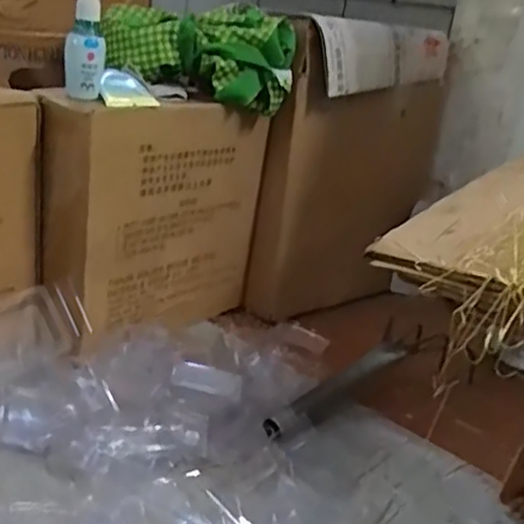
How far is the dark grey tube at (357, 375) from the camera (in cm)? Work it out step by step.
Edges: (265, 434), (422, 330)
Actual size ≈ 19.9 cm
Apparent size = √((422 - 265)² + (434 - 330)²) = 188 px
Focal length ≈ 680 px
Depth = focal length · actual size / apparent size = 680 · 19.9 / 188 = 72.0 cm
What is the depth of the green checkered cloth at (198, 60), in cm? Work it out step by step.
Edges: (101, 23), (292, 65)
Actual size ≈ 22.3 cm
Apparent size = √((292 - 101)² + (65 - 23)²) = 196 px
Depth = focal length · actual size / apparent size = 680 · 22.3 / 196 = 77.4 cm
